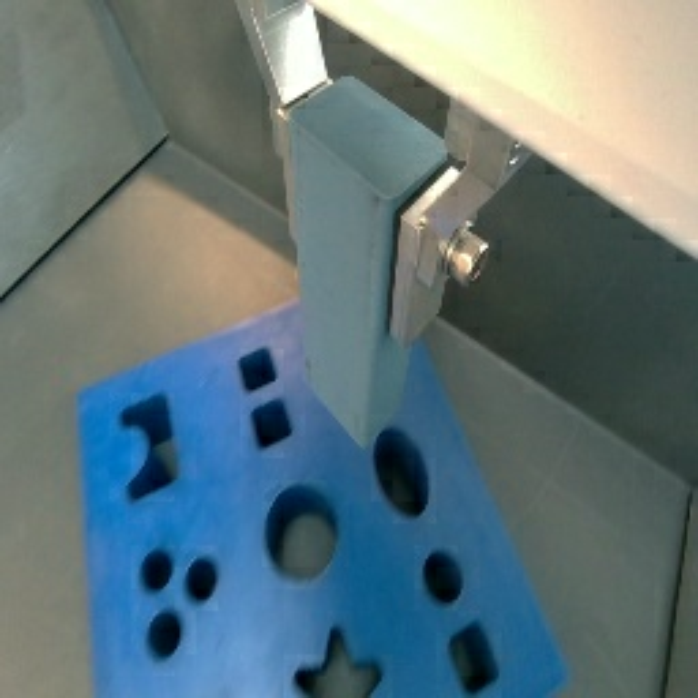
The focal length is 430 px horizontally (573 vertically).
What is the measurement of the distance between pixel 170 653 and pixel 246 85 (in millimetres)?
338

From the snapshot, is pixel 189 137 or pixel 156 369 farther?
pixel 189 137

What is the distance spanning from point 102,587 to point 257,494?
0.092 m

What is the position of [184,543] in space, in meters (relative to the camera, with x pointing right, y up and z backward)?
(-0.091, -0.085, -0.245)

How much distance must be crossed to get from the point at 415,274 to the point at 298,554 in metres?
0.221

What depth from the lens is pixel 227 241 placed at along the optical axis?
408 mm

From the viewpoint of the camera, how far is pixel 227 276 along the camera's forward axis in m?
0.390

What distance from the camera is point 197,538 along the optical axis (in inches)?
9.68

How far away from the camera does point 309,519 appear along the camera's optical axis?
30.2 centimetres

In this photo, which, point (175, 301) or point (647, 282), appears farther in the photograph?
point (175, 301)

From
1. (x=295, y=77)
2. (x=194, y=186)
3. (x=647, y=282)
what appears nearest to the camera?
(x=295, y=77)

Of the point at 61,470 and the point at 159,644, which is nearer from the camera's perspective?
the point at 159,644

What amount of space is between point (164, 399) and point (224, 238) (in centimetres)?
16.0

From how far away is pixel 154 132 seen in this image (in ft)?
1.497

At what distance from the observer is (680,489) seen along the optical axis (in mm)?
311

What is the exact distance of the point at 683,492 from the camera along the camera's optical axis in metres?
0.311

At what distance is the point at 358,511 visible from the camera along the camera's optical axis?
253 mm

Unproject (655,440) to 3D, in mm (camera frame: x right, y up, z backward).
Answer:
(233, -51, -312)

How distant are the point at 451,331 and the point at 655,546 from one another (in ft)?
0.606

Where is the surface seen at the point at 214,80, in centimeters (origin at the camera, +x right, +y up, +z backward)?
(-11.9, 19.0, -39.8)

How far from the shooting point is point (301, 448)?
26.9 cm

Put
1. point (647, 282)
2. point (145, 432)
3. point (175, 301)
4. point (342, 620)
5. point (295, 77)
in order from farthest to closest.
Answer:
point (175, 301)
point (145, 432)
point (647, 282)
point (342, 620)
point (295, 77)

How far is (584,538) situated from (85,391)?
0.352 meters
